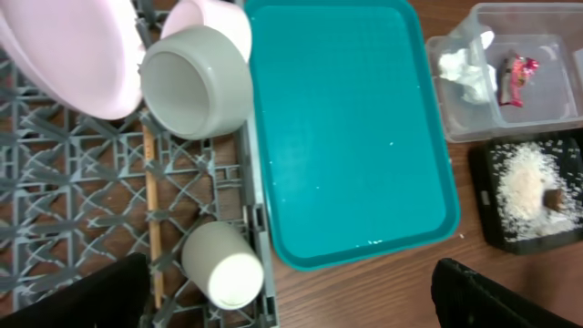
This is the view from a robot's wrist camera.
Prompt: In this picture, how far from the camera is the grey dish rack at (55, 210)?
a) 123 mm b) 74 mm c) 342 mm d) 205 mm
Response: c) 342 mm

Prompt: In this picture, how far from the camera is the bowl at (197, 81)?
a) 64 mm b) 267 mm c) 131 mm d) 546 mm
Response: b) 267 mm

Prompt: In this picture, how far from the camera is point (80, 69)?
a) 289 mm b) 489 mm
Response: a) 289 mm

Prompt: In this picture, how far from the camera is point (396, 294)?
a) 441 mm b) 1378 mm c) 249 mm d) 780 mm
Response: a) 441 mm

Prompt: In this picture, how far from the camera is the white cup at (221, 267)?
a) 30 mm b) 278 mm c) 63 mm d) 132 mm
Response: b) 278 mm

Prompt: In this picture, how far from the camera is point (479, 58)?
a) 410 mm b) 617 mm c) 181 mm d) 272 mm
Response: a) 410 mm

